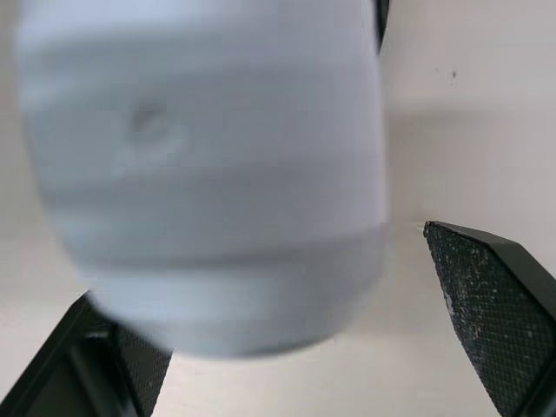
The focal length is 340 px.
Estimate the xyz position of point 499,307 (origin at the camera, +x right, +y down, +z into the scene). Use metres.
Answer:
(0.044, 0.020, 0.068)

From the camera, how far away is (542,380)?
0.201 feet

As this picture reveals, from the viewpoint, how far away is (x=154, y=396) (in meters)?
0.076

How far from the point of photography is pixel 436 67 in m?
0.114

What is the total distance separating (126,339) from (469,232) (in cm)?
8.3

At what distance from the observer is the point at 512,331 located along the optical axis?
6.4 cm

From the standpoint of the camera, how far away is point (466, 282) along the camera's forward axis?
8.0cm

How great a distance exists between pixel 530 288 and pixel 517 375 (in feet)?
0.057

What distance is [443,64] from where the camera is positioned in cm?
11.5

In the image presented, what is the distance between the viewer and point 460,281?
0.083 m

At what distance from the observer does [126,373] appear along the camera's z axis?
6.7 centimetres

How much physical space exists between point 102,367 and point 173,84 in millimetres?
58

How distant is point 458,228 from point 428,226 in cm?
1.3

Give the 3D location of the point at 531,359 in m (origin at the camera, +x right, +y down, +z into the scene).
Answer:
(0.046, 0.027, 0.061)

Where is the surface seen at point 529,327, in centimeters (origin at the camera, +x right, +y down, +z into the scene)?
(4.5, 2.1, 6.0)

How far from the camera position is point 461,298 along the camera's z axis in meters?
0.083
